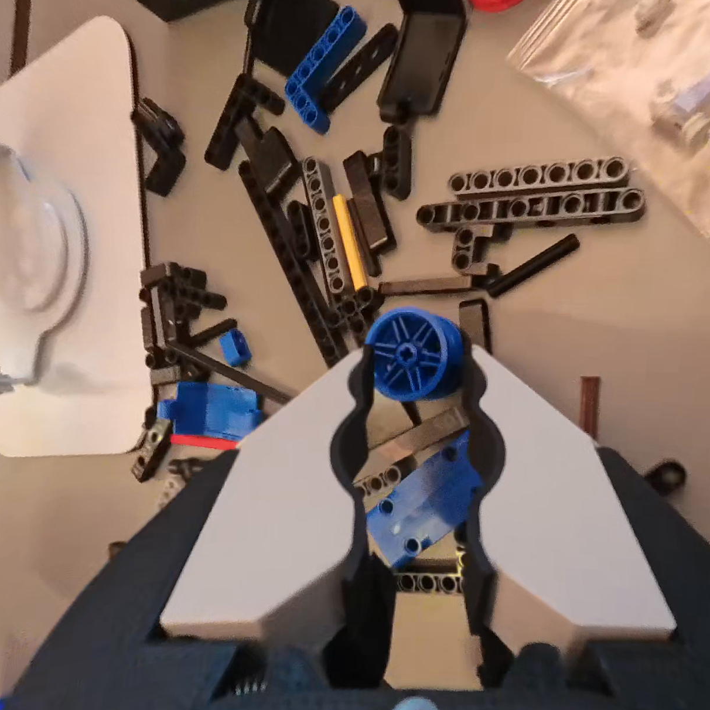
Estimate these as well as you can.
- depth reading for the spot at (x=290, y=318) (inches): 8.0
- estimated depth of the spot at (x=455, y=369) (inches): 5.5
- sensor-to-spot at (x=44, y=574) distance (inches): 11.9
